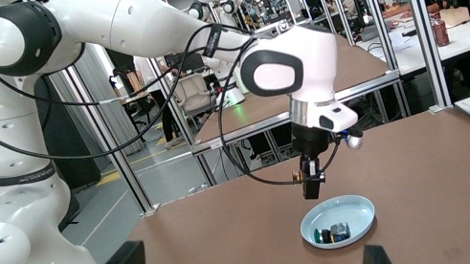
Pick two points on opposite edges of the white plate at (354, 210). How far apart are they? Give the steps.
Real span ≈ 18.2 cm
Edge pixels: (301, 233), (374, 212)
Apparent span = sqrt((374 - 301)^2 + (233 - 212)^2) = 76 px
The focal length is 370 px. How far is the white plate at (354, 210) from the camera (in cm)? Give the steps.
Distance = focal length * real span / apparent span = 370 * 18.2 / 76 = 88.6 cm
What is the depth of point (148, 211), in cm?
140.1
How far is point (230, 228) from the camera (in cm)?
107.0
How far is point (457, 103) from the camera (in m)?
1.284
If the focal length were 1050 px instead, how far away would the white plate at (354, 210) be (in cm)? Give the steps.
Distance = focal length * real span / apparent span = 1050 * 18.2 / 76 = 251.4 cm
